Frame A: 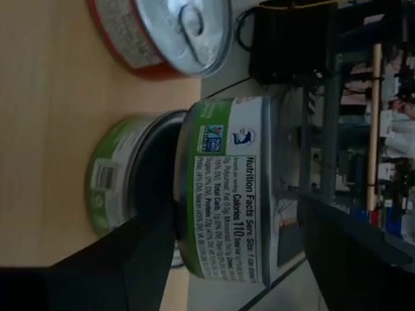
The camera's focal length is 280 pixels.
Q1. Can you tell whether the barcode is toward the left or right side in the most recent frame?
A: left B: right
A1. A

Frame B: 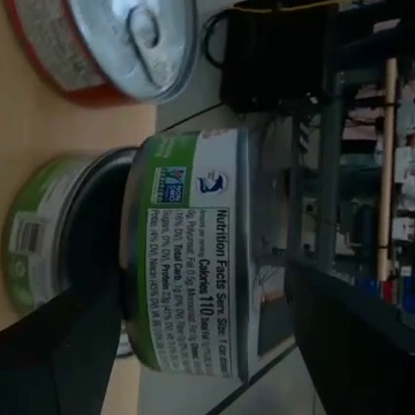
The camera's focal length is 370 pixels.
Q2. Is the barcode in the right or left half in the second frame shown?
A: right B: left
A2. B

